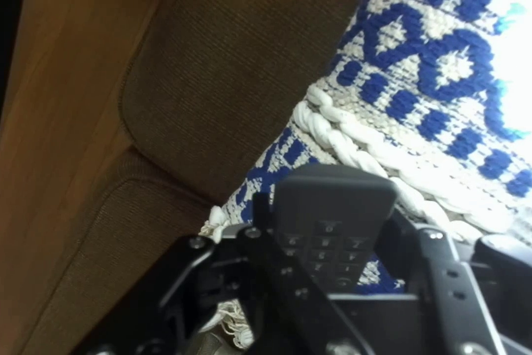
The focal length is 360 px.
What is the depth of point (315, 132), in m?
0.258
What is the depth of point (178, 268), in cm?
10.5
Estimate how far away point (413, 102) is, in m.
0.225
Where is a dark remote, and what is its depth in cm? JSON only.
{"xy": [335, 200], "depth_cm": 13.3}
